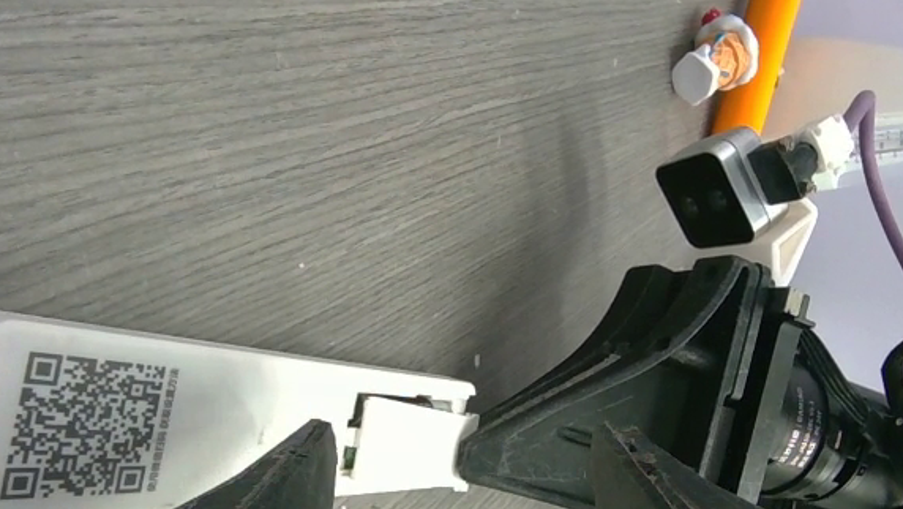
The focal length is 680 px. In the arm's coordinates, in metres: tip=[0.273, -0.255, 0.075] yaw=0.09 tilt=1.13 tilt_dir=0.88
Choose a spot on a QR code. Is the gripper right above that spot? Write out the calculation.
QR code: at (95, 402)
Where the gripper would land: (324, 407)
Error right in the image ≈ -0.056 m
Error up in the image ≈ 0.013 m
Image right, in the arm's axes = (cos(yaw), sin(yaw)) = (cos(0.09), sin(0.09)) = (0.996, 0.090)
Image up, in the arm's axes = (-sin(yaw), cos(yaw)) = (-0.090, 0.996)
Move = error right × image right + error up × image up = -0.056 × (0.996, 0.090) + 0.013 × (-0.090, 0.996) = (-0.057, 0.008) m
Goal = tip + move = (0.273, -0.255) + (-0.057, 0.008) = (0.216, -0.247) m
Length of the move = √((-0.057)² + 0.008²) = 0.058 m
Lined up (within 0.02 m)? 0.058 ≥ 0.02, so no
